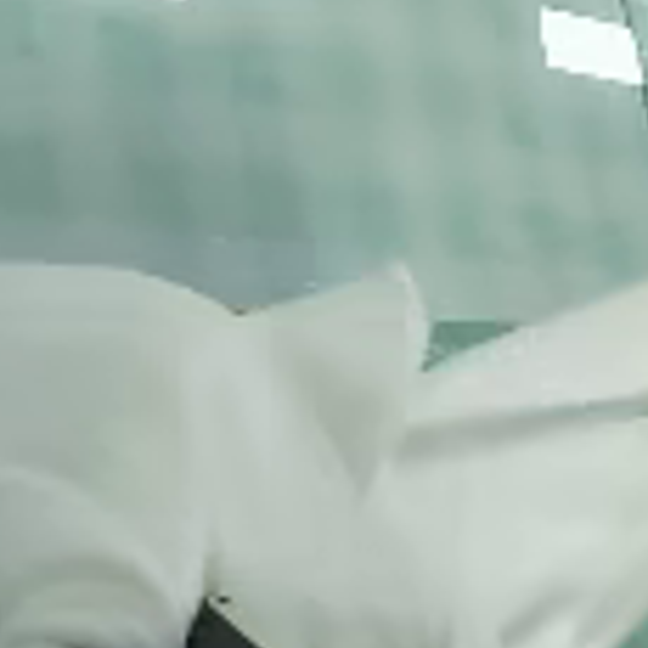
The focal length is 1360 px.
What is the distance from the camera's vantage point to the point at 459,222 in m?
0.808

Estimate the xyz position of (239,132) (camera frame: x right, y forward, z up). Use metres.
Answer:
(-0.043, 0.692, 0.096)

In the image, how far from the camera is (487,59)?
0.883 meters

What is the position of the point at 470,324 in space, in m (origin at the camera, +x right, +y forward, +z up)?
(0.083, 0.786, 0.000)

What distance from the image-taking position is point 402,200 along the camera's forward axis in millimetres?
773

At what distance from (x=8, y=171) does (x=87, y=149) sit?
0.048 m

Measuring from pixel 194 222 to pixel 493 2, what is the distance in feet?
1.145

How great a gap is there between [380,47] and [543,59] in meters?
0.172

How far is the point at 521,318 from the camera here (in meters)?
0.827

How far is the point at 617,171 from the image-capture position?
3.153ft

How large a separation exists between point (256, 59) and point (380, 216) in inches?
4.29

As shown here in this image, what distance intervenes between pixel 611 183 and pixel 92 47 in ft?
1.430

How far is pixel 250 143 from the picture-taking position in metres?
0.696

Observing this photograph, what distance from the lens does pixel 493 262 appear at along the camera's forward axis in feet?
2.690

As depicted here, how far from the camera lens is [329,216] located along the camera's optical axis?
2.372 ft

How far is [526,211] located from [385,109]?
12.9 centimetres

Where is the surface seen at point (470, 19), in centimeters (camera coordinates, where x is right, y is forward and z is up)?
(9.1, 88.4, 19.0)

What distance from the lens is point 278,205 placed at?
27.43 inches
